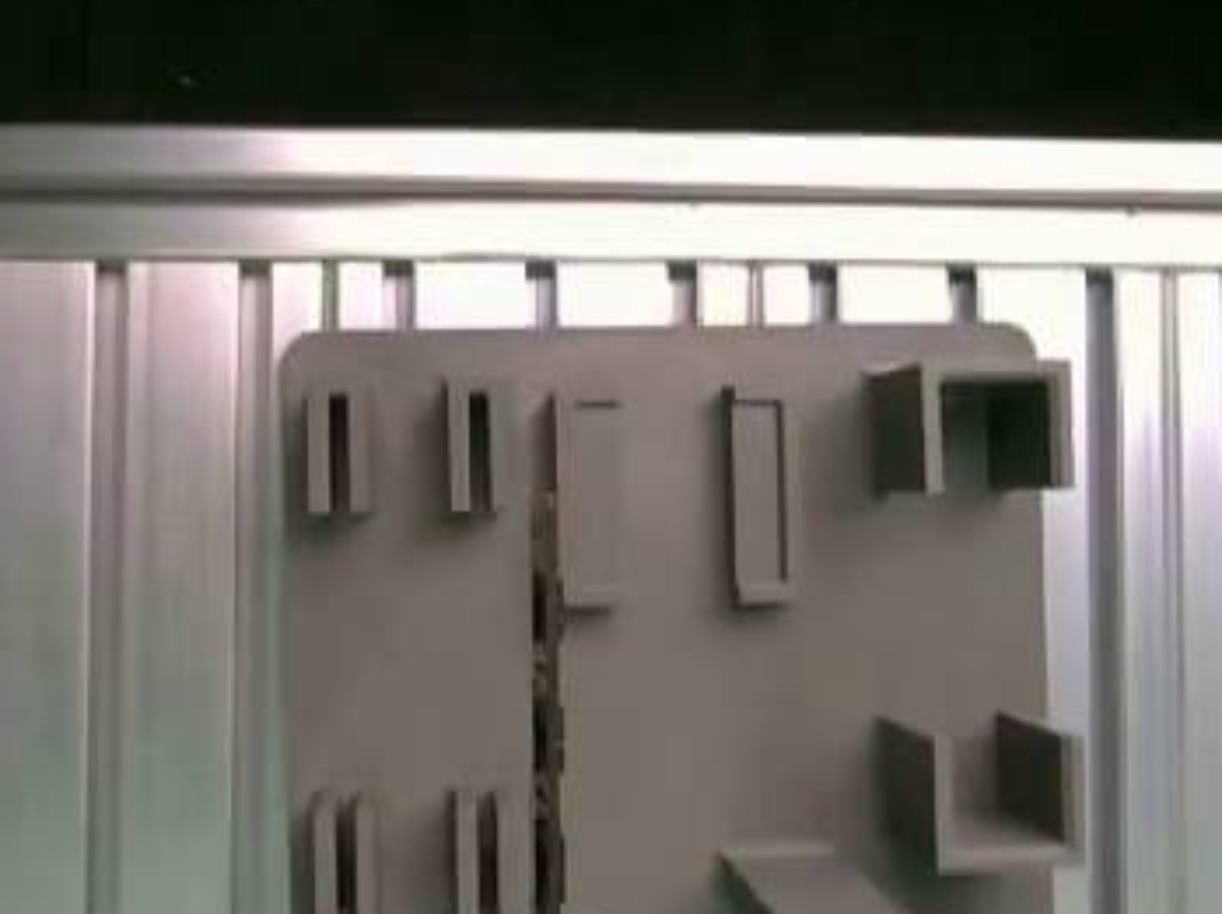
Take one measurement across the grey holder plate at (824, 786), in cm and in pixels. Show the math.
Actual size ≈ 19.9 cm
Edge pixels: (288, 740), (1069, 740)
Apparent size = 1069 - 288 = 781 px
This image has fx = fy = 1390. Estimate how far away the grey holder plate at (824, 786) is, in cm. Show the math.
Distance from the camera = focal length × actual size / apparent size = 1390 × 19.9 / 781 = 35.4 cm
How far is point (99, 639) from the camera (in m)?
0.376
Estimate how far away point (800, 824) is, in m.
0.374
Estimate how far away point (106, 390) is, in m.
0.378
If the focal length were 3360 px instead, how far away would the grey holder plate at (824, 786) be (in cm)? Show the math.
Distance from the camera = focal length × actual size / apparent size = 3360 × 19.9 / 781 = 85.6 cm
